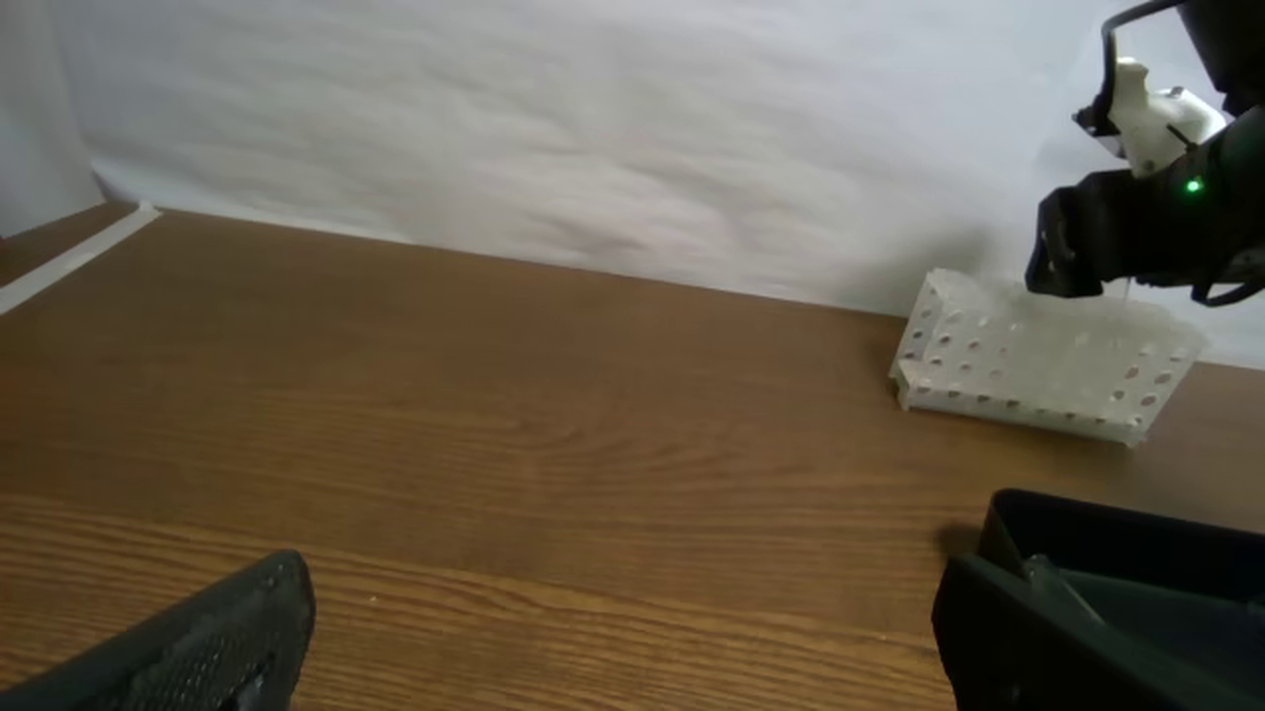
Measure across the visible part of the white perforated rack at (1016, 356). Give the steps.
Actual size ≈ 18.7 cm
Opposite edges: (903, 335), (1178, 381)
Apparent size = sqrt((1178 - 903)^2 + (381 - 335)^2) = 279 px
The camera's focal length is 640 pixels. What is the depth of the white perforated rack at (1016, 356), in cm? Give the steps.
Depth = focal length * actual size / apparent size = 640 * 18.7 / 279 = 42.9 cm
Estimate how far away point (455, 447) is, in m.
0.387
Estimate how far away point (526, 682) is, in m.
0.264
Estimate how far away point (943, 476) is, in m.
0.418
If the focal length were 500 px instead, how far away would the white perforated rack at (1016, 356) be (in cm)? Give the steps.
Depth = focal length * actual size / apparent size = 500 * 18.7 / 279 = 33.5 cm
